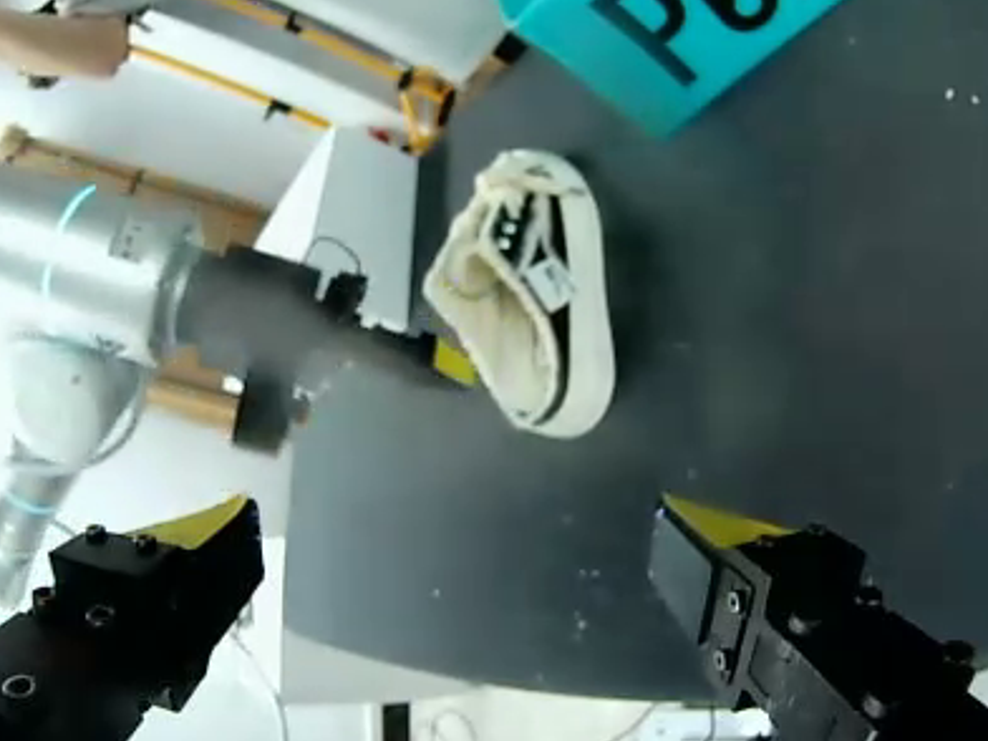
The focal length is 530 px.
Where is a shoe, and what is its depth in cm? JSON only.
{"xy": [517, 275], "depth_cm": 35.4}
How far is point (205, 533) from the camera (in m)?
0.09
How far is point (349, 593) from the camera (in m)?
0.58
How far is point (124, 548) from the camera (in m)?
0.07
